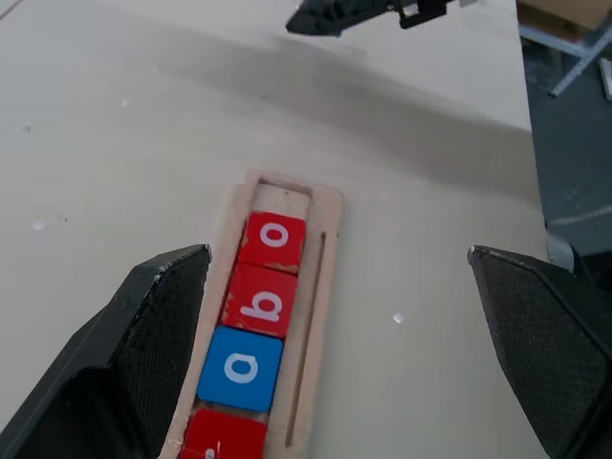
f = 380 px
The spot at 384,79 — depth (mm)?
284 millimeters
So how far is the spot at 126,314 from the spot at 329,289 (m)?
0.139 meters
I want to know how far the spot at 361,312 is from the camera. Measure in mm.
197 millimeters
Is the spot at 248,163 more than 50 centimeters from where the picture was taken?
No
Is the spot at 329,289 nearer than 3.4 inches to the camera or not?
No
